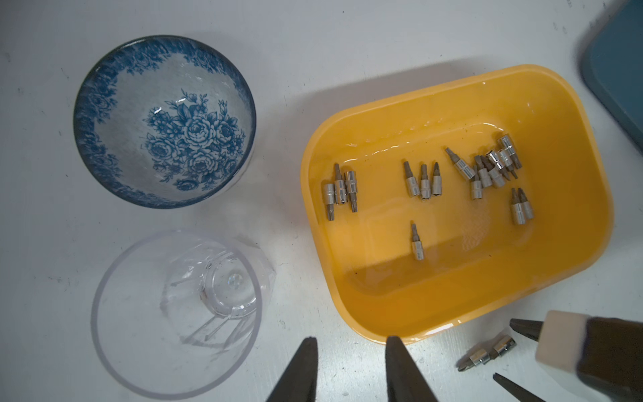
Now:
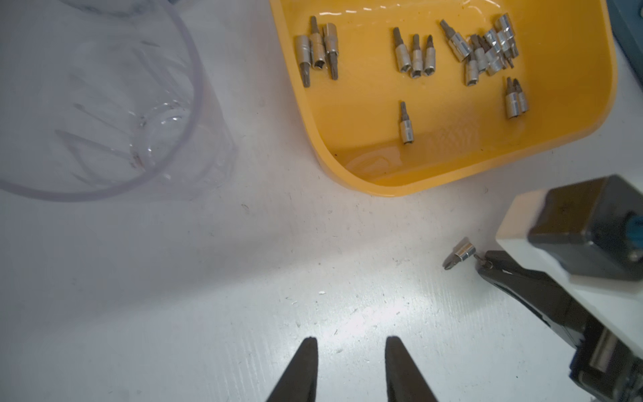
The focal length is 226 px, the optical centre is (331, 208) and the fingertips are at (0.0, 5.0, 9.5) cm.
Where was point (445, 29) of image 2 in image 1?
[450, 155]
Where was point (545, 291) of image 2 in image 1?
out of view
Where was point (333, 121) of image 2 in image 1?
[353, 246]
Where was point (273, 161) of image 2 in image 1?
[304, 283]
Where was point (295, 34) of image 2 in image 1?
[323, 179]
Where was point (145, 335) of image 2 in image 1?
out of view
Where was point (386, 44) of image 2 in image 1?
[398, 174]
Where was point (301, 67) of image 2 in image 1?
[326, 207]
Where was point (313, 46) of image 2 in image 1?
[337, 190]
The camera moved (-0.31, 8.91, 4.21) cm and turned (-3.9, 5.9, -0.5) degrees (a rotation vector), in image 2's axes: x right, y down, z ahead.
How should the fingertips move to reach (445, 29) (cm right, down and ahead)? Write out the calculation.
In image 1: (450, 155)
Lens distortion: small
With the camera's turn undone = (450, 155) rotated by (3.9, -5.9, 0.5) degrees = (424, 142)
Disparity in y = 142 − 29 = 113 px
Pixels from centre = 142 − 208 = -66 px
Depth = (focal length × move down − pixels from centre × move ahead) ÷ disparity = (226 × 8.91 − (-66) × 4.21) ÷ 113 = (2013.66 − (-277.86)) ÷ 113 = 2291.52 ÷ 113 = 20.3 cm
Right of the camera ≈ 10.2 cm
Down from the camera ≈ -15.1 cm
From the fingertips = (right, down, depth) − fingertips = (10.2, -15.1, 20.3) − (0.0, 5.0, 9.5) = (10.2, -20.1, 10.8) cm
If I closed now, would that point be between the fingertips? no
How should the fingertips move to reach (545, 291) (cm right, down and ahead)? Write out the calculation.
In image 1: out of view, so can't triangulate
Estimated depth ≈ 15.2 cm
Right of the camera ≈ 14.5 cm
Down from the camera ≈ 5.3 cm
From the fingertips = (right, down, depth) − fingertips = (14.5, 5.3, 15.2) − (0.0, 5.0, 9.5) = (14.5, 0.3, 5.7) cm
If I closed now, would that point be between the fingertips? no
